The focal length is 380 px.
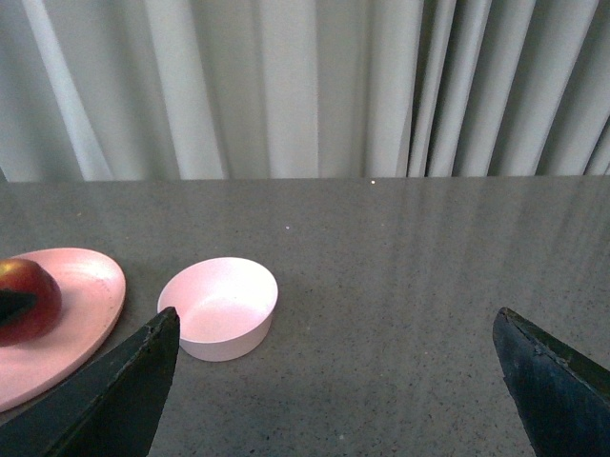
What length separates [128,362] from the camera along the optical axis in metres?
0.077

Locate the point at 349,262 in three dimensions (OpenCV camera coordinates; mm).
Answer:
(59, 39, 509)

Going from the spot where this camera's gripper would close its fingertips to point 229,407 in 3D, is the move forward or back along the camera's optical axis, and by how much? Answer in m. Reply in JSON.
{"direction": "forward", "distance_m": 0.234}

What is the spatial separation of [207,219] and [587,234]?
580 millimetres

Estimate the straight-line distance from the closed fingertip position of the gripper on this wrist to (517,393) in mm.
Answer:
47

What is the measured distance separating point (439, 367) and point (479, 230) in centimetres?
28.1

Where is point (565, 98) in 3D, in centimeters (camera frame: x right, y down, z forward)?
(44.6, -23.1, 64.3)

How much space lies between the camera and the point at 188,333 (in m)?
0.403

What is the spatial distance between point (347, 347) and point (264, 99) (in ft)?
1.515

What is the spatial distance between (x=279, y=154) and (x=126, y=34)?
0.318 metres

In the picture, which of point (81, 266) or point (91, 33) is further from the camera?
point (91, 33)

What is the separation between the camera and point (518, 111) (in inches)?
25.60

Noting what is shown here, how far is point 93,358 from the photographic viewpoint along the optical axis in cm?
37.7

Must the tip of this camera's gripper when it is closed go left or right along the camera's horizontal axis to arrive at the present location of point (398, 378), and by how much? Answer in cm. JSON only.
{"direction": "right", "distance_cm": 8.0}

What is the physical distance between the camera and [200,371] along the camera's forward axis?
1.200 feet

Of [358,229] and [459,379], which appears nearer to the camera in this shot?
[459,379]

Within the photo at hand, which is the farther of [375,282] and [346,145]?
[346,145]

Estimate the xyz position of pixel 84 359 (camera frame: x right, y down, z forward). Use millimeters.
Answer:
(-214, 123, 365)

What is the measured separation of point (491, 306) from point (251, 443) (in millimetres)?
301

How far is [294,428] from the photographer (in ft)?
1.037

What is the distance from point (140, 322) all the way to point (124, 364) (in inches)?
15.02

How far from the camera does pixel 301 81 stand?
0.625 meters

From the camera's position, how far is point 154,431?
8.8 cm

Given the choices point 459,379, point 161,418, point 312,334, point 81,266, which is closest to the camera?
point 161,418

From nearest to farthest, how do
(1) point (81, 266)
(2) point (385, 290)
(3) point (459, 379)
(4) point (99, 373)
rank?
(4) point (99, 373) < (3) point (459, 379) < (2) point (385, 290) < (1) point (81, 266)

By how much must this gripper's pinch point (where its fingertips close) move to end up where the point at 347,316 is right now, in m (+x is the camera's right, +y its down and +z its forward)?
(0.039, 0.071, 0.324)

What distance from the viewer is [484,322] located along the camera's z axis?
1.357 feet
